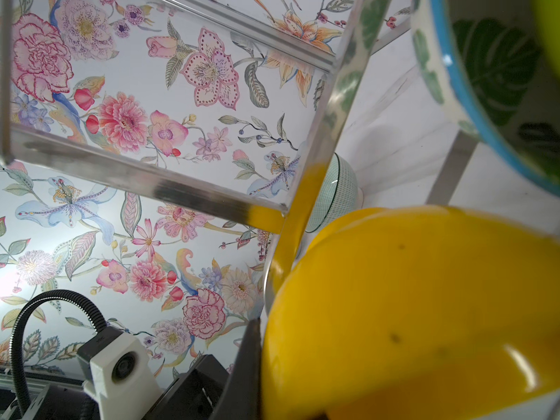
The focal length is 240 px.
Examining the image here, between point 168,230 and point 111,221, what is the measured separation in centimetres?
14.9

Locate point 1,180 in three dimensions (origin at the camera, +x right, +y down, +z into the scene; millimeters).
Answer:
(-694, -69, 540)

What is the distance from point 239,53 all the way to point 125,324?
782mm

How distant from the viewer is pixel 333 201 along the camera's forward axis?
290 mm

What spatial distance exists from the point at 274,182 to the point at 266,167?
0.04 m

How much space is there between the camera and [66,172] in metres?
0.09

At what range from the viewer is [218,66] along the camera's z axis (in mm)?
565

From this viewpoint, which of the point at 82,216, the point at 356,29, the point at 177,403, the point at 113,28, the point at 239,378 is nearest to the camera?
the point at 239,378

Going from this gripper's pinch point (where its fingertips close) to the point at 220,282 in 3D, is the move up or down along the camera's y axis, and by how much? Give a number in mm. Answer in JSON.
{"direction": "down", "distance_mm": 156}

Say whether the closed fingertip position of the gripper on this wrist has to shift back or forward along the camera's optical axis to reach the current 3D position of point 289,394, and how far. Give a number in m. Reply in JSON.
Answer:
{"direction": "back", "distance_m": 0.038}

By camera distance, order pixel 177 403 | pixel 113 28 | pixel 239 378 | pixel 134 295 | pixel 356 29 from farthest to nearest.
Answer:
pixel 134 295
pixel 113 28
pixel 177 403
pixel 356 29
pixel 239 378

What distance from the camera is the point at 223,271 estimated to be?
70.0cm

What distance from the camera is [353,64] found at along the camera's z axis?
3.80 inches

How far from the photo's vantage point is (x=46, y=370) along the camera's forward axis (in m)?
0.68

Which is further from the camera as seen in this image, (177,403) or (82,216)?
(82,216)

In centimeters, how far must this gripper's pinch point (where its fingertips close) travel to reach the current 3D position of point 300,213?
4.9

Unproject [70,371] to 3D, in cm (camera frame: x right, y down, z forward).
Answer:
(-63.1, 45.2, 69.0)

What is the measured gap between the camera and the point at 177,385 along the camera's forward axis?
22.9 cm

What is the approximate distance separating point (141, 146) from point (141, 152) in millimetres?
16

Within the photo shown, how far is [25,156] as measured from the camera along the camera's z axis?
0.09m

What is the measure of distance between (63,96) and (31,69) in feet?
0.27

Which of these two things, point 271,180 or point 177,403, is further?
point 271,180

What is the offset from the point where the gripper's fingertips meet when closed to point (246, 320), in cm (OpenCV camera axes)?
(-10.1, 27.7, 65.5)

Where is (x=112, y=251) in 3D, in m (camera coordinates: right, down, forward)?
(-0.466, 0.106, 0.630)

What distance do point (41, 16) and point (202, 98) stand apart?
379 mm

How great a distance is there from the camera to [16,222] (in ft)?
1.87

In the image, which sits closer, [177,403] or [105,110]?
[177,403]
